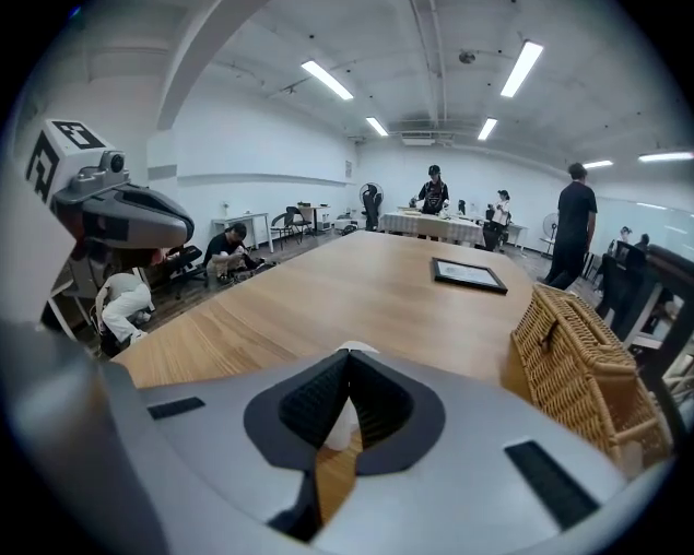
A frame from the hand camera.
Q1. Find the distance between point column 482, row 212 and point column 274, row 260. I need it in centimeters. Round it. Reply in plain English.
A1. Estimated: 638 centimetres.

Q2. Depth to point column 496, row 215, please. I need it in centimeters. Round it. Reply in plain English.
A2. About 316 centimetres.

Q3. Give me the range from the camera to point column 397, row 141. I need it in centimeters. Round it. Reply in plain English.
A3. About 484 centimetres.

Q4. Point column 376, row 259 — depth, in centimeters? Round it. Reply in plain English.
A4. Roughly 56 centimetres from the viewpoint.

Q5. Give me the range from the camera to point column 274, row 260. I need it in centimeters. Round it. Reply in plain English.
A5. Close to 289 centimetres.

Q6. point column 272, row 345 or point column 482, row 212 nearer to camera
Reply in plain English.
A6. Point column 272, row 345, I think.

